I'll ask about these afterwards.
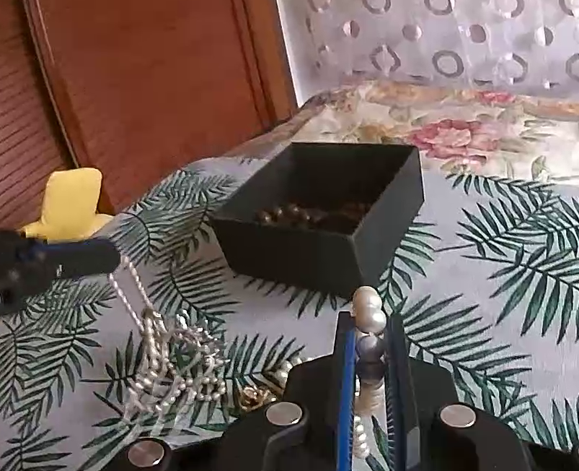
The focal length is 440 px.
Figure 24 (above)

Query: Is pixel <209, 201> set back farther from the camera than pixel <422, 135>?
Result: No
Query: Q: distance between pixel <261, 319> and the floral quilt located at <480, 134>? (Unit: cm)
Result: 100.9 centimeters
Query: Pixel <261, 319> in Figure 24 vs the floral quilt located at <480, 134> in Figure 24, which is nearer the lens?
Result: Pixel <261, 319> in Figure 24
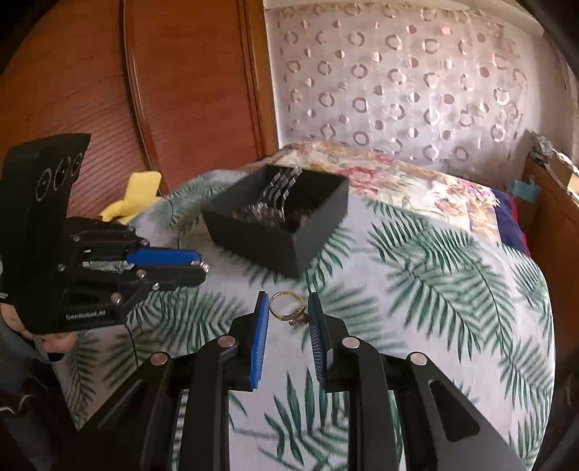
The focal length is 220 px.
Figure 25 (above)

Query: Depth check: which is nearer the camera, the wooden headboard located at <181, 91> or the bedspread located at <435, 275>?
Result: The bedspread
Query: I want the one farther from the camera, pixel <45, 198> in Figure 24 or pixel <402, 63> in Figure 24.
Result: Pixel <402, 63> in Figure 24
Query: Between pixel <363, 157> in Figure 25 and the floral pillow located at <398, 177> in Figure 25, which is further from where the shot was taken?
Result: Pixel <363, 157> in Figure 25
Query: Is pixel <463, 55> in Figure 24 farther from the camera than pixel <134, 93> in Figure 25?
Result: Yes
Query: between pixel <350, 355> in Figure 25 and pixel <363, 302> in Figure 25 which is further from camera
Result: Pixel <363, 302> in Figure 25
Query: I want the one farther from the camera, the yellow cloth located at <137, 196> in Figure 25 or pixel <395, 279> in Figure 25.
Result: The yellow cloth located at <137, 196> in Figure 25
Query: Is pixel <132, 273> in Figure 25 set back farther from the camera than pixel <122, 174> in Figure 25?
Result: No
